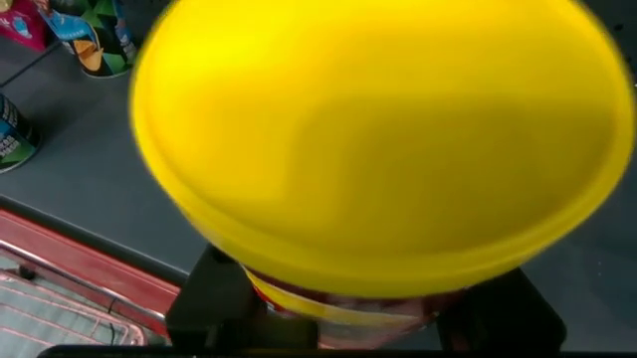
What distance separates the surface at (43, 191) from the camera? 26.5 cm
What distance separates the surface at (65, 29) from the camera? 29.8 cm
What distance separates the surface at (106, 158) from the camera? 28.6 cm
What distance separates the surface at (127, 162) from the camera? 28.4 cm
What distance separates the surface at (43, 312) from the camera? 103.0 cm
